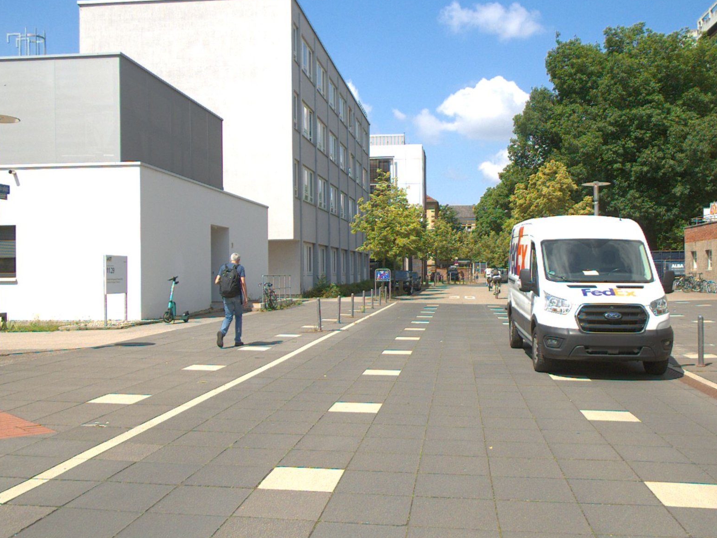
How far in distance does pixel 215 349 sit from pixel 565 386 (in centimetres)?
689

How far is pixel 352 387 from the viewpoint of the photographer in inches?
380

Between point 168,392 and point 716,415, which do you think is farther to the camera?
point 168,392

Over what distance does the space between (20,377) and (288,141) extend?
103 feet

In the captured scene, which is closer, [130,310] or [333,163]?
[130,310]

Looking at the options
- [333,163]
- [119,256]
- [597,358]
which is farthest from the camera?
[333,163]

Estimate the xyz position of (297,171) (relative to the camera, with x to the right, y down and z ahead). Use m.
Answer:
(-3.45, -5.26, 42.45)

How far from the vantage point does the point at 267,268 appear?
36.3 meters

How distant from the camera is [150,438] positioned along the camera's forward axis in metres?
6.75

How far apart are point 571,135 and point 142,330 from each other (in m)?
46.4

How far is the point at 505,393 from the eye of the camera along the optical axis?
9.32 m

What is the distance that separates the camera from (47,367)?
445 inches

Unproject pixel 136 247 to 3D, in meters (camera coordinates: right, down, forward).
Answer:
(-6.43, -0.58, 21.79)

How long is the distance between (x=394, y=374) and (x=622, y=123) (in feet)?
165

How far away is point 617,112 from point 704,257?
14061 millimetres

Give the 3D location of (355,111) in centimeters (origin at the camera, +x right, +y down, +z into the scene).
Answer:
(-22, -1318, 6568)

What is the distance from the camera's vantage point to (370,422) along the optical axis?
7517 millimetres

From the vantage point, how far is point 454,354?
1383 centimetres

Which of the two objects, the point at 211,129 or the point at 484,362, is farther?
the point at 211,129

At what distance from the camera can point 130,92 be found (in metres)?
24.8

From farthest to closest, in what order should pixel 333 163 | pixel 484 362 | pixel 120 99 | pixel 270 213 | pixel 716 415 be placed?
pixel 333 163, pixel 270 213, pixel 120 99, pixel 484 362, pixel 716 415

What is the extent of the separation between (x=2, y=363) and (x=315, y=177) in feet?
118

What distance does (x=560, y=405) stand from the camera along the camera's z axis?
8432 mm
